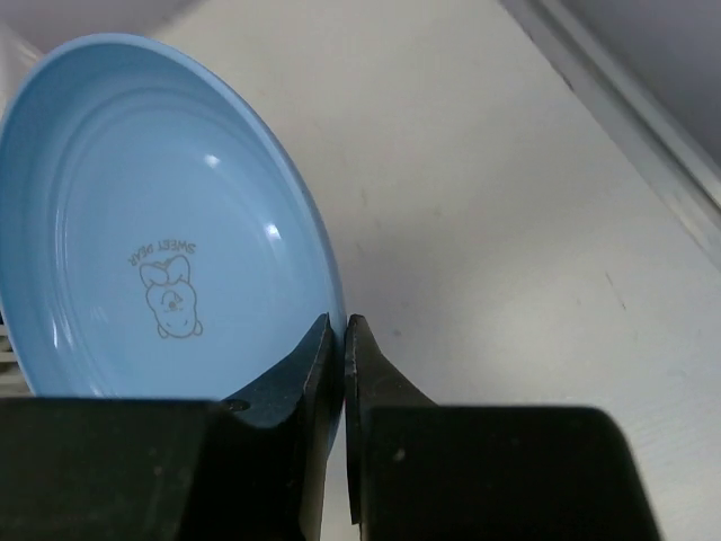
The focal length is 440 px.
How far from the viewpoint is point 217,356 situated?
0.185 meters

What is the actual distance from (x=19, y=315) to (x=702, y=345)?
1.193 feet

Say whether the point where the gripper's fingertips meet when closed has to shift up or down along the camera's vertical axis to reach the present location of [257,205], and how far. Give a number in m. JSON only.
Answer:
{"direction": "up", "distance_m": 0.043}

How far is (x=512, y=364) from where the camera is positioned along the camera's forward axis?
0.900ft

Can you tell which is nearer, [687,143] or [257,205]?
[257,205]

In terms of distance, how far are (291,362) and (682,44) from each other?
12.46 inches

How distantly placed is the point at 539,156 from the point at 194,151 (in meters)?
0.221

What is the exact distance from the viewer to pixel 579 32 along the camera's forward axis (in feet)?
1.001

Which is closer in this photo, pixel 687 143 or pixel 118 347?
pixel 118 347

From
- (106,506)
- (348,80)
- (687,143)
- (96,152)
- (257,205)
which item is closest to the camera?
(106,506)

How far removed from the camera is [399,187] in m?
0.319

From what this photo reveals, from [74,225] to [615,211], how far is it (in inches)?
11.86

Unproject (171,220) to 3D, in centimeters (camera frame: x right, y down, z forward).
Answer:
(-7.9, -2.4, 18.3)

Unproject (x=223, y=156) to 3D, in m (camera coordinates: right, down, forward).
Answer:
(-0.052, -0.046, 0.167)

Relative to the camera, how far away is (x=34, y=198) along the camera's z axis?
0.680ft

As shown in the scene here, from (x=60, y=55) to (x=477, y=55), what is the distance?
263 mm

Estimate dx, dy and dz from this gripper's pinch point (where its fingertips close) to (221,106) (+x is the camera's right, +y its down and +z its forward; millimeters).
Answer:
(-43, -77, 6)

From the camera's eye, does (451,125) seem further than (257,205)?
Yes

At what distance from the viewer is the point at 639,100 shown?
28.4cm

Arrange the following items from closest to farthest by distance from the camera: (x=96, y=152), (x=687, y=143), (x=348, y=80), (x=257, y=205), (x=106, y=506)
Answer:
(x=106, y=506) → (x=257, y=205) → (x=96, y=152) → (x=687, y=143) → (x=348, y=80)

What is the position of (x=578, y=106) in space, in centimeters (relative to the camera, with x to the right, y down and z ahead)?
(14.4, -11.3, 29.0)

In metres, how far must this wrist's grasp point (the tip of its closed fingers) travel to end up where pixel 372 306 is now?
0.161

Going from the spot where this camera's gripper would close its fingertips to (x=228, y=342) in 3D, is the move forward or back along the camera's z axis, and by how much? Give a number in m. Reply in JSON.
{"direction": "forward", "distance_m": 0.032}

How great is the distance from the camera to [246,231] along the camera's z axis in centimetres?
16.9

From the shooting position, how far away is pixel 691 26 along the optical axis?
0.260m

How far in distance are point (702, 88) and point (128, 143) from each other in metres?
0.324

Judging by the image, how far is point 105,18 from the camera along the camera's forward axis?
0.462 m
